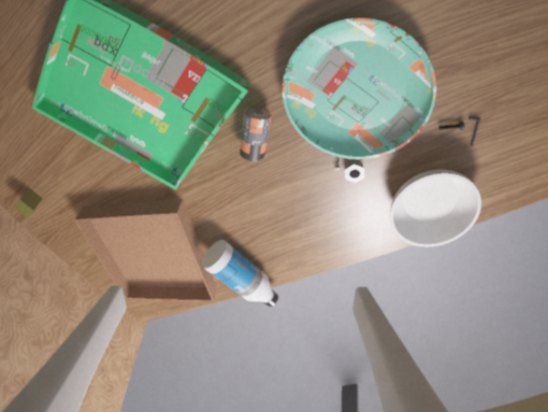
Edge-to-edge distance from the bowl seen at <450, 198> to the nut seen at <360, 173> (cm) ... 4.9 cm
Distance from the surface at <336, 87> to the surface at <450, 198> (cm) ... 23.9 cm
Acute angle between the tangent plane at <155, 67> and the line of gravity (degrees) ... 90 degrees
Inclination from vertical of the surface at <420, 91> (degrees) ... 61 degrees
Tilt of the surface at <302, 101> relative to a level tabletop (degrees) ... 24 degrees
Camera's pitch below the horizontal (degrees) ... 49 degrees
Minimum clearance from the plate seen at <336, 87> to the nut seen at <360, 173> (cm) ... 1.8 cm
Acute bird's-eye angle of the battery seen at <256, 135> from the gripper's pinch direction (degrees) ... 82 degrees
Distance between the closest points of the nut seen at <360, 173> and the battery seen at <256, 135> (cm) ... 10.8 cm
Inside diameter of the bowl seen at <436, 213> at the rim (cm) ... 12.8 cm
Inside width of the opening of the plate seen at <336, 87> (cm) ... 17.3 cm
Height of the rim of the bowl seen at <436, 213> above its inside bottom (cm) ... 3.0 cm
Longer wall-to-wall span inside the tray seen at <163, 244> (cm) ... 22.3 cm
